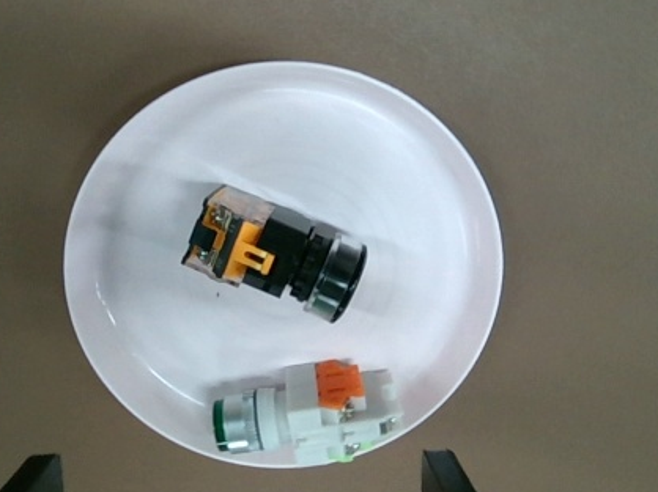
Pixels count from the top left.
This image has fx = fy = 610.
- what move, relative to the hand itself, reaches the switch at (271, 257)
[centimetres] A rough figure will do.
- 1 cm right, 5 cm up and 7 cm forward to get there.
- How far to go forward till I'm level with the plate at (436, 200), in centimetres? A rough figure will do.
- 11 cm ahead.
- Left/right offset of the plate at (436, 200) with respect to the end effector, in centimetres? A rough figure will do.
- Looks like 8 cm right.
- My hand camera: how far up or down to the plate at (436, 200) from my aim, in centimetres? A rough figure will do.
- Should be 7 cm up.
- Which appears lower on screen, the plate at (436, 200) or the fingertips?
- In the picture, the fingertips appear lower than the plate at (436, 200).
